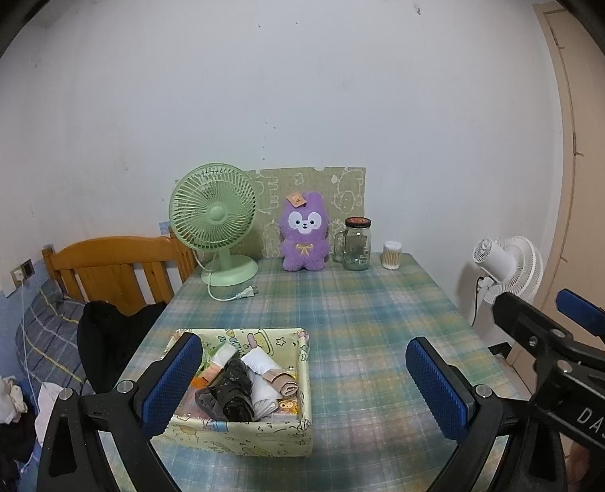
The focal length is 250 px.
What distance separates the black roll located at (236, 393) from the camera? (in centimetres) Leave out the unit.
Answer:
22.6
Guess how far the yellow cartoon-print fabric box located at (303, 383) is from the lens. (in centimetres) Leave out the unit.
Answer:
24.0
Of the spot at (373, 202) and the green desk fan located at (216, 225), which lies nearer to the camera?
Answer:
green desk fan located at (216, 225)
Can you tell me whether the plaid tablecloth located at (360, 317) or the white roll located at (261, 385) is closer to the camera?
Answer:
white roll
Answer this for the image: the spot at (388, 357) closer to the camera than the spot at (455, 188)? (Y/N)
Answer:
Y.
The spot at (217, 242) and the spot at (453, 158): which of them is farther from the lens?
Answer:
spot at (453, 158)
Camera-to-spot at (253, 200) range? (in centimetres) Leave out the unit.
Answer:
58.5
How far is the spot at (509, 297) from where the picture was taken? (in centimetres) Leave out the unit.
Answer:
9.0
